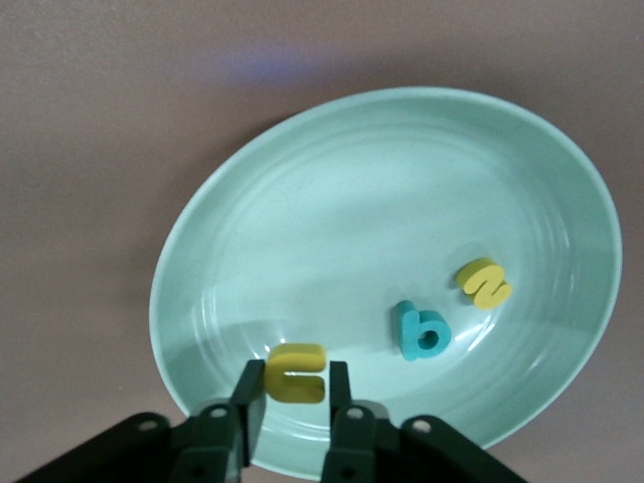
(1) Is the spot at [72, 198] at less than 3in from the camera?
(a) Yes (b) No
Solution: (b)
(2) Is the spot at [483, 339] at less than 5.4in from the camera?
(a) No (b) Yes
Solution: (a)
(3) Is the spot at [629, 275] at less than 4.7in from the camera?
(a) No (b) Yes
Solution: (a)
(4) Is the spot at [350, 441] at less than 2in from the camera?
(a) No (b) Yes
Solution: (a)
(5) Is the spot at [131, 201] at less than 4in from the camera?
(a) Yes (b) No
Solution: (b)
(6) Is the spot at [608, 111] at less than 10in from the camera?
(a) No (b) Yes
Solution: (b)
